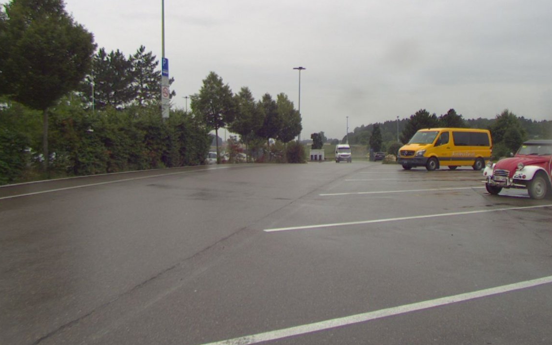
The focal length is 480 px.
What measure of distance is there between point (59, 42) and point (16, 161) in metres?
3.60

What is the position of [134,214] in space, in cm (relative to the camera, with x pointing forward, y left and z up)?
(865, 256, -72)

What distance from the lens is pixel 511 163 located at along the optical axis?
502 inches

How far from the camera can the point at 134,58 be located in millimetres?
50557

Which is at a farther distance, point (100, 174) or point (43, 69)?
point (100, 174)

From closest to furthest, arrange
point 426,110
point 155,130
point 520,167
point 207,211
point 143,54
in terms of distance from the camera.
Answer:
1. point 207,211
2. point 520,167
3. point 155,130
4. point 426,110
5. point 143,54

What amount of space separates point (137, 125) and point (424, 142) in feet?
49.0

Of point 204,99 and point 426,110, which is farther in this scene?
point 426,110

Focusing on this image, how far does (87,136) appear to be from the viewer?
55.3 ft

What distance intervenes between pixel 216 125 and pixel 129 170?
10.2 m

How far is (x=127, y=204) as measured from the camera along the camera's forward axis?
9.78 meters

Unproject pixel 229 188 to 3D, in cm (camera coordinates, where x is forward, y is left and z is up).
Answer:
(1313, 127, -40)

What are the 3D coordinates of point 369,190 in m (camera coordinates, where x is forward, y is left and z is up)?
(13.34, -2.54, -0.46)

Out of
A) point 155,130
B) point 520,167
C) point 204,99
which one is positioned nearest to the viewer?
point 520,167

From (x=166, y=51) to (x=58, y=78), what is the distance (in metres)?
9.34

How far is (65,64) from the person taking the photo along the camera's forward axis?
1445 centimetres

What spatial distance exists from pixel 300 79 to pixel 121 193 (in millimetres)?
43182

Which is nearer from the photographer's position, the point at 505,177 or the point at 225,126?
the point at 505,177

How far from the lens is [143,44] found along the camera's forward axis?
51.1 metres

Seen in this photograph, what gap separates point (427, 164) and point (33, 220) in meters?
21.6

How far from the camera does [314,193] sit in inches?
487

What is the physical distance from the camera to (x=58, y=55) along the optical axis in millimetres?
14117

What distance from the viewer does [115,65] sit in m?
50.1
